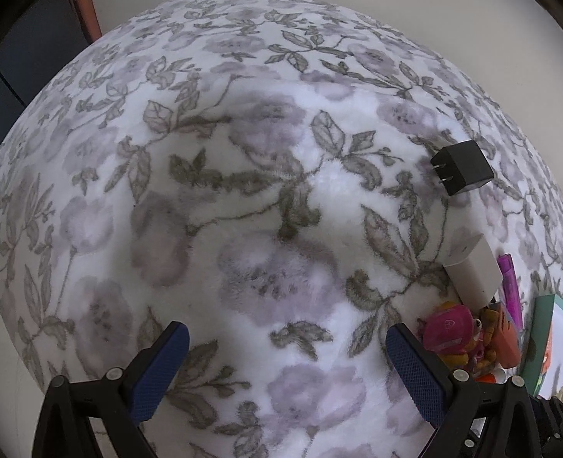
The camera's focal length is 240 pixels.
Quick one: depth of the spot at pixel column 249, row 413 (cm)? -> 10.8 centimetres
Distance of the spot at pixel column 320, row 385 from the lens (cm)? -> 11.6 centimetres
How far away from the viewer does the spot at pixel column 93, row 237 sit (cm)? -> 13.4 centimetres
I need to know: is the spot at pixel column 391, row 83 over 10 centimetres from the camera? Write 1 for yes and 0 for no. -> 1
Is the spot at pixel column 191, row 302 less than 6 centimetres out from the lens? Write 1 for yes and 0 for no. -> 0
